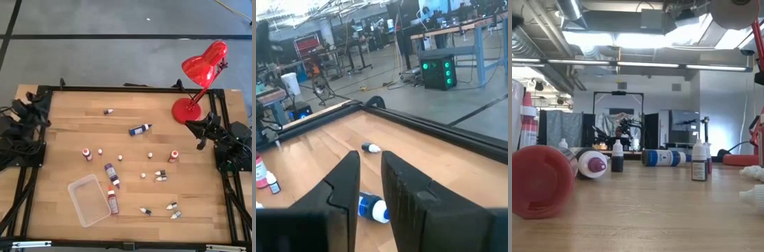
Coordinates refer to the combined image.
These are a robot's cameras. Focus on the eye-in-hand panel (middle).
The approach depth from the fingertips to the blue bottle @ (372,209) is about 15.5cm.
